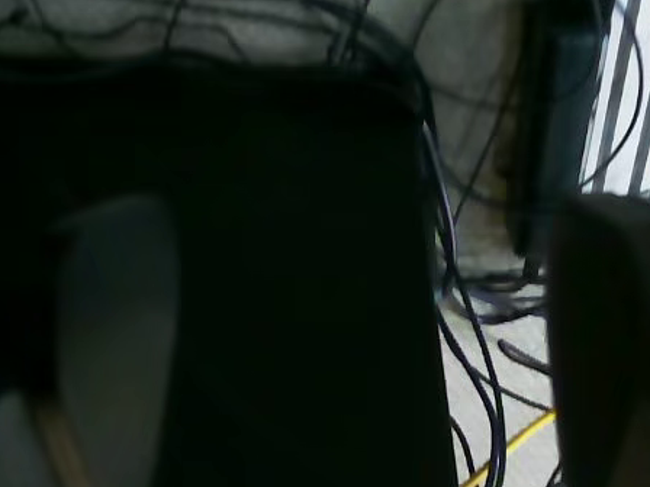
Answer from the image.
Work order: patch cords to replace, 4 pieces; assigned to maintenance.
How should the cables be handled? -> Gently, without yanking or snagging them.
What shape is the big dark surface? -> It looks roughly rectangular, with a fairly straight top and right edge.
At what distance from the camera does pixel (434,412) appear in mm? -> ~316 mm
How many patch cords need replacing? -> 4 pieces
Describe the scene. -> A large, very dark surface fills much of the view, with many dark cables running behind it and down its right side. Pale floor shows at the lower right, where a yellow cable stands out. Blurry shapes at the left and right edges are probably the gripper's fingers.
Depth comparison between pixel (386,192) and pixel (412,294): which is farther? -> pixel (386,192)
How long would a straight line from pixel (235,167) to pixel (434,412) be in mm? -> ~234 mm
